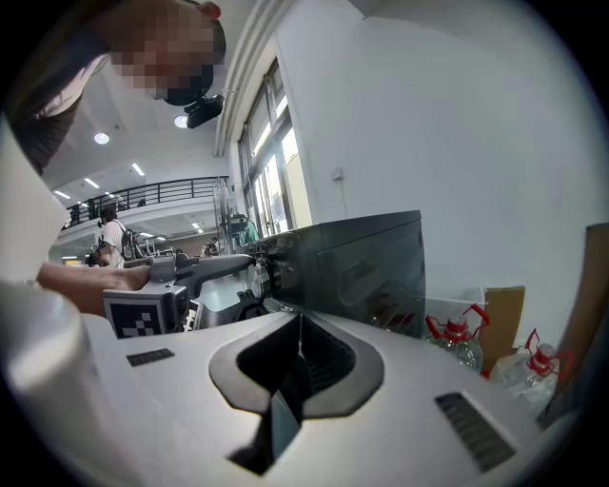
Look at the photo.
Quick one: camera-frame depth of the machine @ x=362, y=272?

Its depth is about 17.0 centimetres.

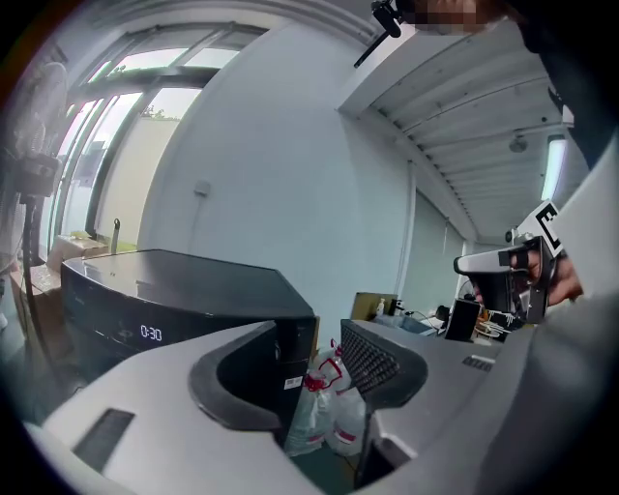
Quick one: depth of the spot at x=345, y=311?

Its depth is about 122.0 centimetres.

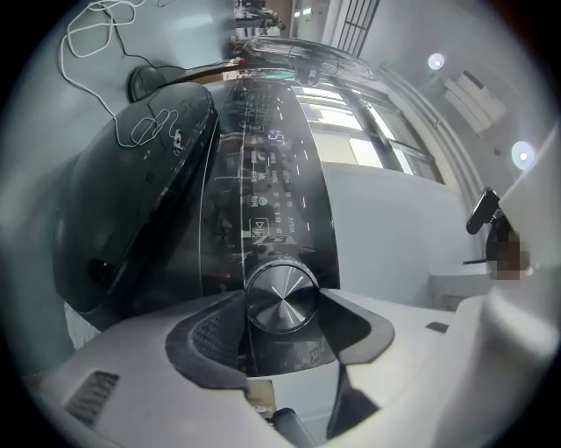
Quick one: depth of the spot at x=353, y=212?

Its depth is about 97.6 centimetres.

